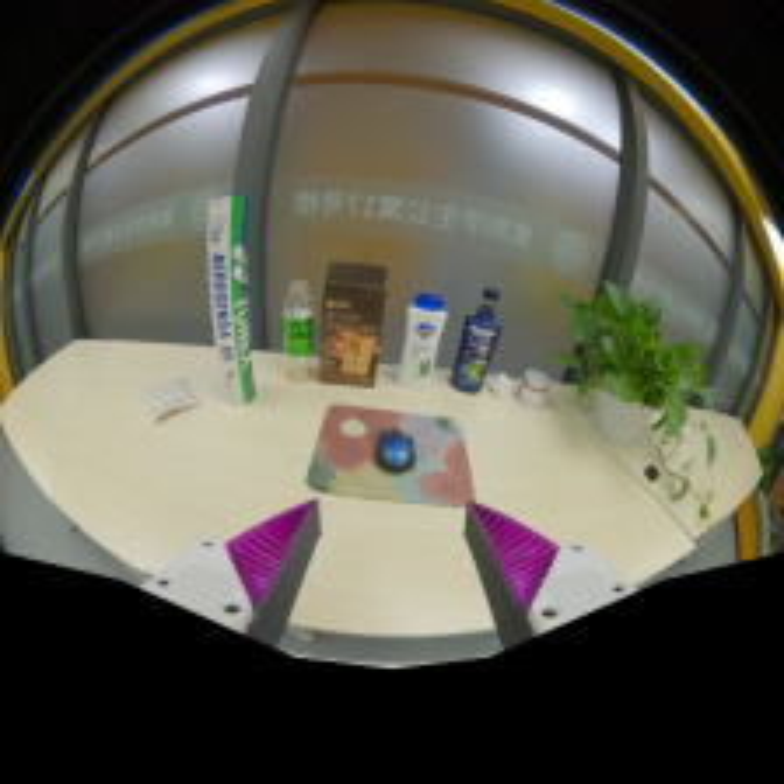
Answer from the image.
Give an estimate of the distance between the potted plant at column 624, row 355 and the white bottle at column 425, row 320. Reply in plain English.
Looks like 43.5 cm.
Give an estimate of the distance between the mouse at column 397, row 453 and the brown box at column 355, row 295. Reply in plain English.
Looks like 28.8 cm.
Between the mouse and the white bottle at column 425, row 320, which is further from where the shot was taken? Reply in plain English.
It would be the white bottle.
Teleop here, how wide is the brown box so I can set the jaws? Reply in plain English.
10.7 cm wide.
